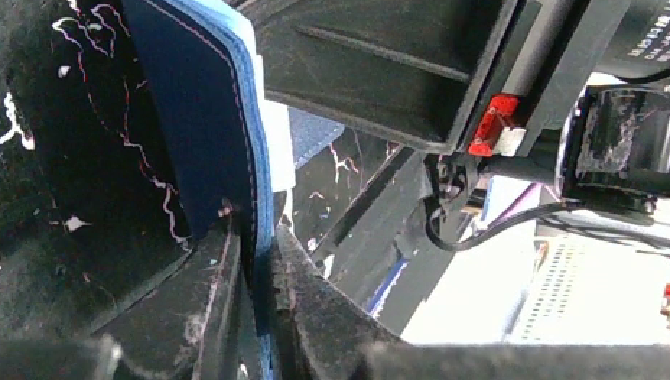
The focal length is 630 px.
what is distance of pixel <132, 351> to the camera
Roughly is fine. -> approximately 7 cm
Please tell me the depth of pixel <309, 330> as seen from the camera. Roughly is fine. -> approximately 9 cm
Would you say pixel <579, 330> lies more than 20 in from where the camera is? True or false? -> true
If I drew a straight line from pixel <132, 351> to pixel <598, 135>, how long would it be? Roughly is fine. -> approximately 41 cm
